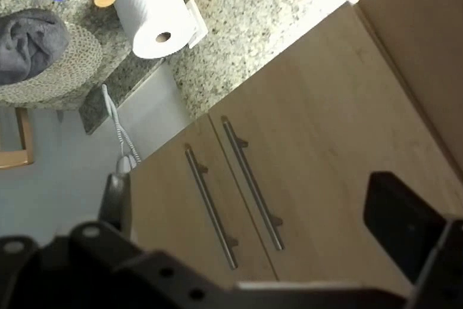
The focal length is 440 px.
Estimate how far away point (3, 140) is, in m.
1.693
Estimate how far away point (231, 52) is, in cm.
107.5
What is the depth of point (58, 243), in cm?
11.7
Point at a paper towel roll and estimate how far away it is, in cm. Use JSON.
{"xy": [155, 16], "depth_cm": 99.6}
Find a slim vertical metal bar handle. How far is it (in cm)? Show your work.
Location: (199, 169)
Opposite edges: (189, 145), (237, 266)
Size in pixels = sqrt((237 - 189)**2 + (266 - 145)**2) = 130 px
Real size ~ 21.1 cm
Distance from the camera = focal length * real size / size in pixels = 440 * 21.1 / 130 = 71.4 cm
